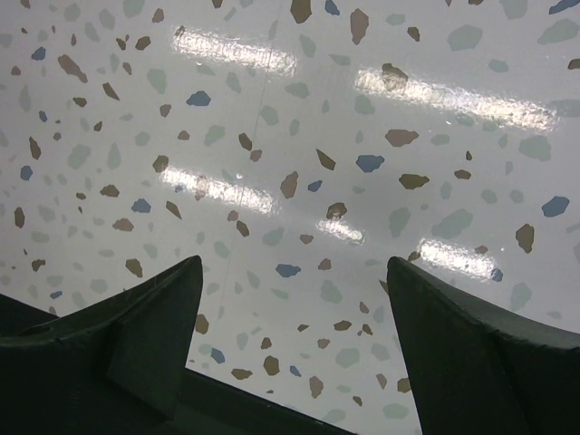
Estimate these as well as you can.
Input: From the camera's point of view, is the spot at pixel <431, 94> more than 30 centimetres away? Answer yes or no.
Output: no
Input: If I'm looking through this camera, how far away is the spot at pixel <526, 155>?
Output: 22.3 centimetres
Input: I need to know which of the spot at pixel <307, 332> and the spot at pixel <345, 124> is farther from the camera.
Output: the spot at pixel <307, 332>
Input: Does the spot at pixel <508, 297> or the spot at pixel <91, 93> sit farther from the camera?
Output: the spot at pixel <91, 93>
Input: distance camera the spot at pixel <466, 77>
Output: 22.2 centimetres
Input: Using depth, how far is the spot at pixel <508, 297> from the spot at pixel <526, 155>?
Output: 9.7 centimetres
